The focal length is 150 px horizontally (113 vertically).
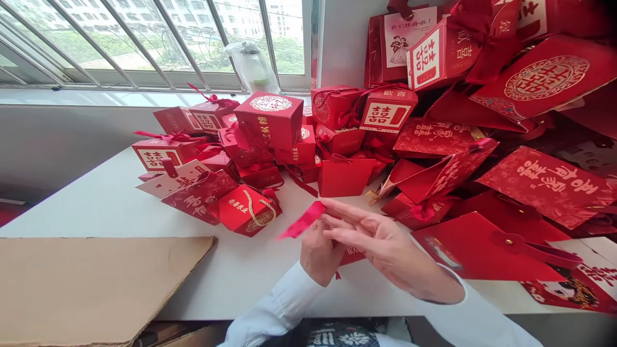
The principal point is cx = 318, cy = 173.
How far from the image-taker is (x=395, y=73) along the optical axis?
0.989 feet

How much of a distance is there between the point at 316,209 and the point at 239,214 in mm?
173

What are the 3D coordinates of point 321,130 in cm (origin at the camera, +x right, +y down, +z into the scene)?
(0.8, -14.7, 39.3)

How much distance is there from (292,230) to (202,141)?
0.438 meters

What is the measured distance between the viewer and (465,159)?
25.1cm

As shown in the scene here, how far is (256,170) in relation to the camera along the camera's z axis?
34.5 cm

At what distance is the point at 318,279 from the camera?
192 millimetres

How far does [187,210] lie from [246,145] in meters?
0.198

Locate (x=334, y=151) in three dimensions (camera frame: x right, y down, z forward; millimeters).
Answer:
(42, -77, 398)

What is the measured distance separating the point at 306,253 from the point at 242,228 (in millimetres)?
145

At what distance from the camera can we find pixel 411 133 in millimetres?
354

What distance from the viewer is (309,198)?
1.365ft

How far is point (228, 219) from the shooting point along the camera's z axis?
279 mm

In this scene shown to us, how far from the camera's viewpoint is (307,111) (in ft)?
1.360

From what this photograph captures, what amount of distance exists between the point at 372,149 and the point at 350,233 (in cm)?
33.0

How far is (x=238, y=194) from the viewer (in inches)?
12.44

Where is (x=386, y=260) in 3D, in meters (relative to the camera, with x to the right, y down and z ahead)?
(0.060, 0.102, 0.135)

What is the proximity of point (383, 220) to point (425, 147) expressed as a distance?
272 millimetres

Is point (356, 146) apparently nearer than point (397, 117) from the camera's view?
No
